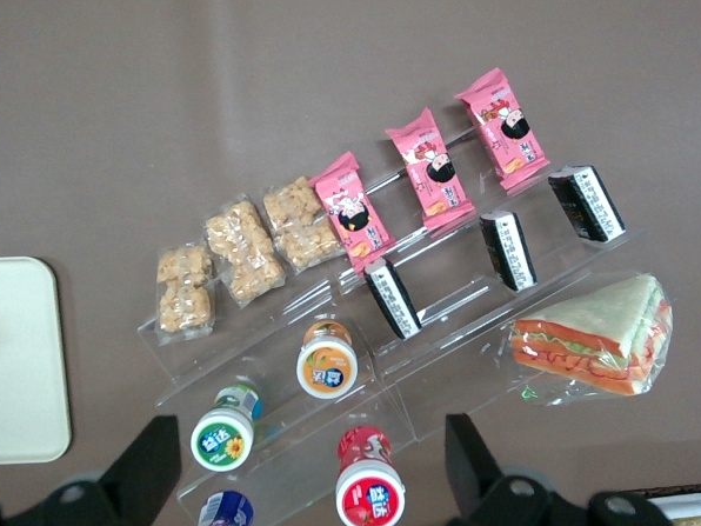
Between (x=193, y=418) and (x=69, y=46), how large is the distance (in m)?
0.485

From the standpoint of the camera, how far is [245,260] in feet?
1.725

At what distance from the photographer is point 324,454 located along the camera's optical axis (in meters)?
0.594

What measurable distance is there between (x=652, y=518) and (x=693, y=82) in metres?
0.656

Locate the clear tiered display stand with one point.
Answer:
[389, 386]

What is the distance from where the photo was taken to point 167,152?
551 millimetres

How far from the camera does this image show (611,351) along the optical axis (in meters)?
0.337

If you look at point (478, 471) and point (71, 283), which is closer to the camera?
point (478, 471)

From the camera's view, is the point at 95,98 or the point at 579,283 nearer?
the point at 579,283

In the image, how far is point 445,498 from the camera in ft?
1.992

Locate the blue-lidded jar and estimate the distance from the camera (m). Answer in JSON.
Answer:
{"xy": [222, 518], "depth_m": 0.395}

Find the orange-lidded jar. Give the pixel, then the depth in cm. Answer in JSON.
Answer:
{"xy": [327, 366], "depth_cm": 41.0}

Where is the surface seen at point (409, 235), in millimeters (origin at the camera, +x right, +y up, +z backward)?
(74, 34, -565)

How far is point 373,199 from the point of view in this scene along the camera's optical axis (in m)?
0.562

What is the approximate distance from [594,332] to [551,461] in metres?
0.341

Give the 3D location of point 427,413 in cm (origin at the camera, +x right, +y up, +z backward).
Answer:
(10.1, -19.7, -59.3)

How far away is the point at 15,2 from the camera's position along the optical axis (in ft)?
1.736

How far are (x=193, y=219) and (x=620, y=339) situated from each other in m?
0.468

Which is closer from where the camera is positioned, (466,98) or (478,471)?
(478,471)

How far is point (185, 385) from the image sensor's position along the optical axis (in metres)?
0.581

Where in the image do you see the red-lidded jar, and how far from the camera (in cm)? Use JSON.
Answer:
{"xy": [369, 488], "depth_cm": 35.8}

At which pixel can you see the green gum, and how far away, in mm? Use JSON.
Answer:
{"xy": [225, 433], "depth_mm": 412}
